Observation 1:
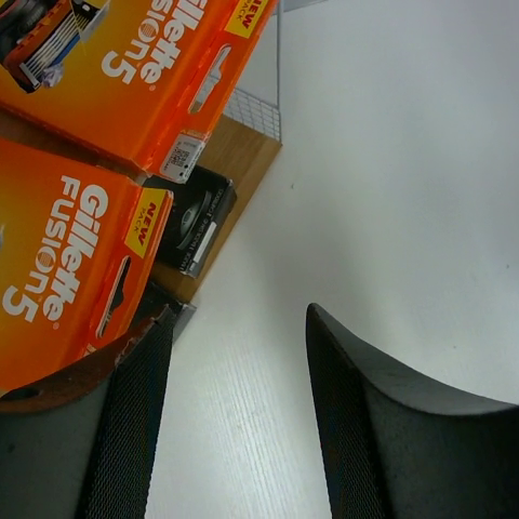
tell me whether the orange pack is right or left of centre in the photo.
left
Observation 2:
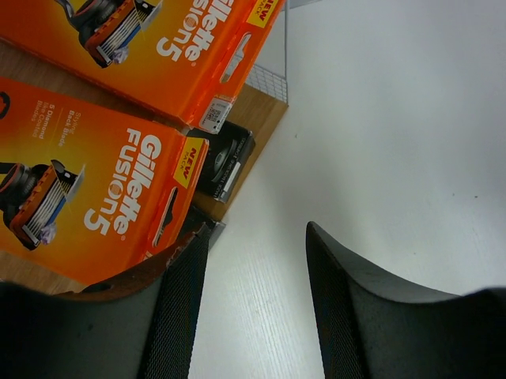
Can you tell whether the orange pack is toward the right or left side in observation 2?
left
